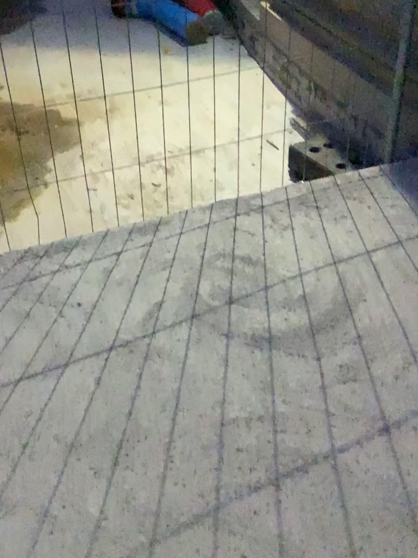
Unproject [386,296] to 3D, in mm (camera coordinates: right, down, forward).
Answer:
(553, 54, 2135)

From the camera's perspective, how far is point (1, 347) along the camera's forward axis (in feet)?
6.59

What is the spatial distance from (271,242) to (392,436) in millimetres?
898

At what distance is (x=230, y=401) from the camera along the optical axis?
181cm

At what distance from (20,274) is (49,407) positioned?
2.18 feet

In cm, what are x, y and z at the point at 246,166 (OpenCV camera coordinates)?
(20, -59, 351)

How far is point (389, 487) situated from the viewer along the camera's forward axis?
1.58m

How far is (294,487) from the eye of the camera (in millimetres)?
1595

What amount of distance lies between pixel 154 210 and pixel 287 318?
1.21m

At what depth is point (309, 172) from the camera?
3364 millimetres

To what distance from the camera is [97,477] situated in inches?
64.2

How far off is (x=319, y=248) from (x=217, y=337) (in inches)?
22.5

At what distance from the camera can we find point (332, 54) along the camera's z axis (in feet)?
11.8

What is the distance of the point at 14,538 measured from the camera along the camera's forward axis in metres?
1.51

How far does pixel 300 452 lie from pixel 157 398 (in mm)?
405

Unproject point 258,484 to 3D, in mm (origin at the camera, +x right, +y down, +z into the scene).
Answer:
(116, 476, 1602)

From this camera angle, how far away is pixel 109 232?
2545mm

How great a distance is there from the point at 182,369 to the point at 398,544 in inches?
28.1
